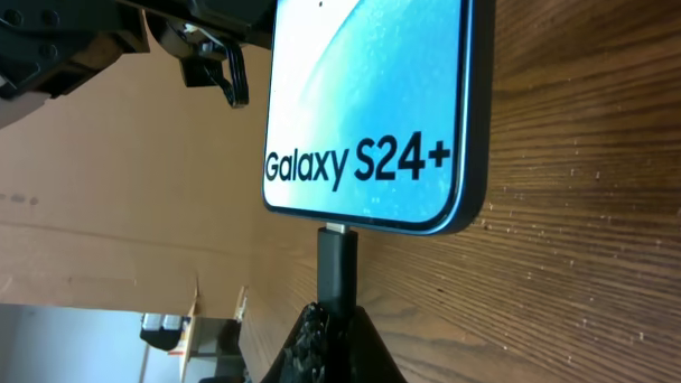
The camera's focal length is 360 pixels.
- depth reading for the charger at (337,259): 85 mm.
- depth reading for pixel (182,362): 3213 mm.
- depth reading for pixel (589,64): 177 mm.
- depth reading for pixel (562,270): 172 mm.
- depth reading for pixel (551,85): 195 mm.
